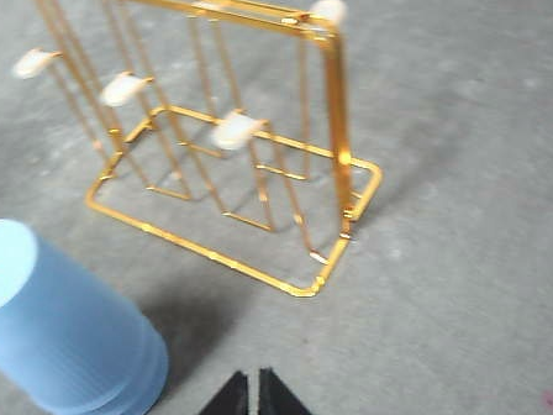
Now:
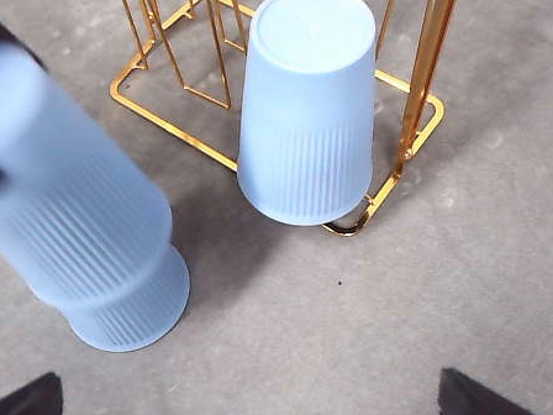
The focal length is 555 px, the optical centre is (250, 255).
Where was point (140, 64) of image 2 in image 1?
[109, 174]
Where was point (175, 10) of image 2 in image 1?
[137, 124]
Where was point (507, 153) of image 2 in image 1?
[443, 202]
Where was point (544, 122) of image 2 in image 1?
[473, 170]
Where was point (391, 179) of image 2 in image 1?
[341, 241]
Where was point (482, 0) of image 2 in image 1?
[402, 75]
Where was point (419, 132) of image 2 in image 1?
[360, 196]
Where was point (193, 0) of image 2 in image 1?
[151, 114]
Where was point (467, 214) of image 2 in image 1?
[414, 261]
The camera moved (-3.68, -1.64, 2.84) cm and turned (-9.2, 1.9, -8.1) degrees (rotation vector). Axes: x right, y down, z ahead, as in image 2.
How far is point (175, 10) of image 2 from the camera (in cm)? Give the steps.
Match in image 1: (137, 124)
Lens distortion: small
With the camera's turn undone = (137, 124) rotated by (9.2, -1.9, 8.1) degrees = (138, 7)
Disparity in x = 138 - 175 = -37 px
Pixels from centre = 138 - 250 = -112 px
Depth = (focal length * move right - pixels from centre * move ahead) / disparity = (555 * (-3.68) - (-112) * 2.84) / (-37) = (-2042.4 - (-318.08)) / (-37) = -1724.32 / (-37) = 46.6 cm
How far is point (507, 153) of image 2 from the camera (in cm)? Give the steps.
Match in image 1: (443, 202)
Lens distortion: small
With the camera's turn undone = (443, 202) rotated by (9.2, -1.9, 8.1) degrees = (439, 139)
Disparity in x = 439 - 507 = -68 px
Pixels from centre = 439 - 250 = 189 px
Depth = (focal length * move right - pixels from centre * move ahead) / disparity = (555 * (-3.68) - 189 * 2.84) / (-68) = (-2042.4 - 536.76) / (-68) = -2579.16 / (-68) = 37.9 cm
